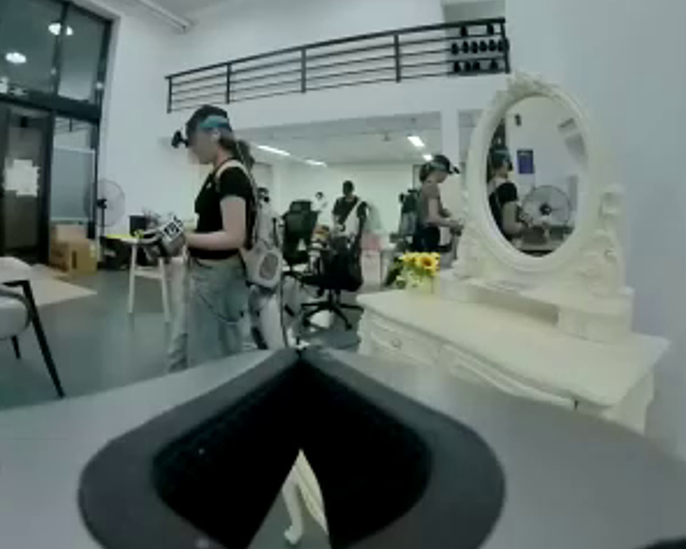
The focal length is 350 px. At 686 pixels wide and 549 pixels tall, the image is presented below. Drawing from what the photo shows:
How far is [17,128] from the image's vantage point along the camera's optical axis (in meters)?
3.619

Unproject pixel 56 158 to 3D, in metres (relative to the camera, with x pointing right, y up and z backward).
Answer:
(-4.604, 1.618, -4.323)

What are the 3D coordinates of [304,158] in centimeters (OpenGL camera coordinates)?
(-66.2, 203.7, -594.2)

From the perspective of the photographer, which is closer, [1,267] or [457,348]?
[457,348]

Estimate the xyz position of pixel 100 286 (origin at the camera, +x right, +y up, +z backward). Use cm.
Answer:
(-305.8, -29.6, -395.2)

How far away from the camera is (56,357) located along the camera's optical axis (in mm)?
2062

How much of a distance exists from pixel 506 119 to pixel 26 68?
6.320 m

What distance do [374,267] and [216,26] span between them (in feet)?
18.117

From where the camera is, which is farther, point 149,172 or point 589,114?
point 149,172

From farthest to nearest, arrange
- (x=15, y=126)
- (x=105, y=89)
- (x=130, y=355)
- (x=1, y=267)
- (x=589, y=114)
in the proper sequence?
1. (x=105, y=89)
2. (x=15, y=126)
3. (x=130, y=355)
4. (x=1, y=267)
5. (x=589, y=114)

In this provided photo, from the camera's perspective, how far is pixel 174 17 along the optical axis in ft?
16.867

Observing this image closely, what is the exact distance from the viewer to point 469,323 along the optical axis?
1133 millimetres

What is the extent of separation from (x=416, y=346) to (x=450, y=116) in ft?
13.807

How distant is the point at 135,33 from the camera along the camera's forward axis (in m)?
4.793

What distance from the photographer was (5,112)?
11.076 feet

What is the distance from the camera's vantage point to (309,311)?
357.1cm

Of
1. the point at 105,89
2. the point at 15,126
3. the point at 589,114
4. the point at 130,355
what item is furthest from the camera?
the point at 105,89

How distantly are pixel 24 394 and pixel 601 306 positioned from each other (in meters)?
2.648

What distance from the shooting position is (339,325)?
3443mm

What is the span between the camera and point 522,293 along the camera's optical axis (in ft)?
3.760

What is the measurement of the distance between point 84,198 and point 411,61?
19.220ft

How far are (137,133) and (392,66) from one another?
4.698 m

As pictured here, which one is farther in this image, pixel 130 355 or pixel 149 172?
pixel 149 172
